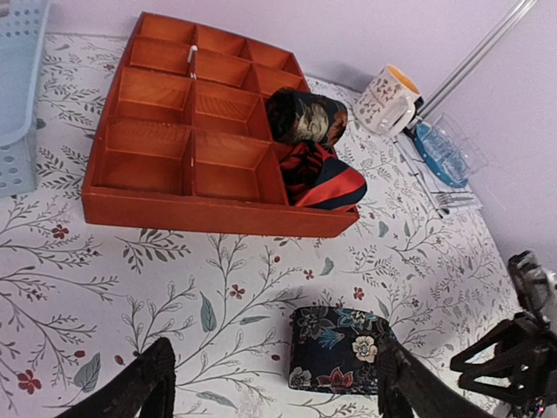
What is the depth value of pixel (x=449, y=350)? Report lengths in cm.
Approximately 33.9 cm.
Need to know if pixel (x=181, y=204) is further from the camera than pixel (x=480, y=275).
No.
Need depth of pixel (x=339, y=186) from the camera. Report lengths in cm.
Approximately 27.5 cm.
Taking pixel (x=74, y=377) as the reference, how far behind it is pixel (x=64, y=236) in depth? Report lengths in cm.
Approximately 5.1 cm.
Estimate depth: pixel (x=324, y=50). Report lengths in cm.
Approximately 55.7 cm.
I'm wondering how far pixel (x=324, y=50) is from pixel (x=64, y=236). Report lengths in cm.
Approximately 56.7 cm.
Can you estimate how far pixel (x=181, y=204) is from pixel (x=339, y=186)? Report lengths in cm.
Approximately 14.4 cm.
